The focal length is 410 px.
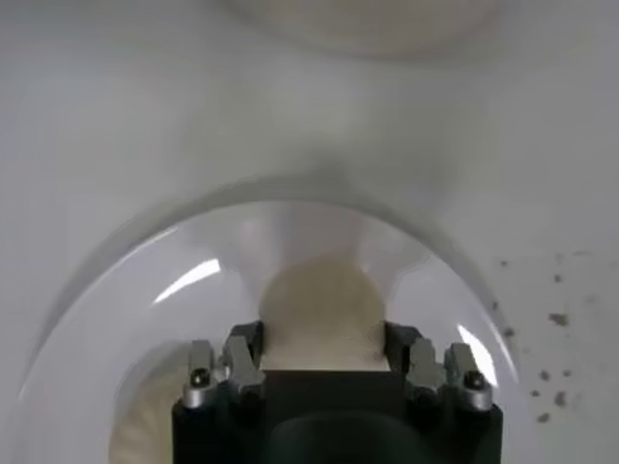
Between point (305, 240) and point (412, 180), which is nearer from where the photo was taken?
point (305, 240)

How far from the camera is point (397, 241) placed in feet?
0.873

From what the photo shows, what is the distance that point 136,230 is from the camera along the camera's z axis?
270mm

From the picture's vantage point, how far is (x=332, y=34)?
29.5 cm

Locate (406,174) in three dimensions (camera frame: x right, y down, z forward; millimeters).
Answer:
(69, -41, 296)

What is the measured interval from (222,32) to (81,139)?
0.398 feet

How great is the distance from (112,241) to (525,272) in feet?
0.945

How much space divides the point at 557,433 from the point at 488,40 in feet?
0.954

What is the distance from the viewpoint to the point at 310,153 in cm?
28.8

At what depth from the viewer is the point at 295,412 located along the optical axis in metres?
0.141

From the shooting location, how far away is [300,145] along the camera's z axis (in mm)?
288

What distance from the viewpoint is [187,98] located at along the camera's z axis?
0.282 metres

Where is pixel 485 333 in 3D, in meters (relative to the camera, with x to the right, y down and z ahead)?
(0.117, 0.067, 0.275)

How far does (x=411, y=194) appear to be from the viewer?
0.295 m

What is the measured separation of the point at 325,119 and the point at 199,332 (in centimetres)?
16.8

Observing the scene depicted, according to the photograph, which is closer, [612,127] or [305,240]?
[305,240]

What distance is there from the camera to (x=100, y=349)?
0.243m

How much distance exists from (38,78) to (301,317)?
0.236m

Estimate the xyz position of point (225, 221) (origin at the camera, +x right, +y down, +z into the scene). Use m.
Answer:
(-0.052, -0.007, 0.251)

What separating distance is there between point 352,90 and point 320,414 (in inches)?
8.98
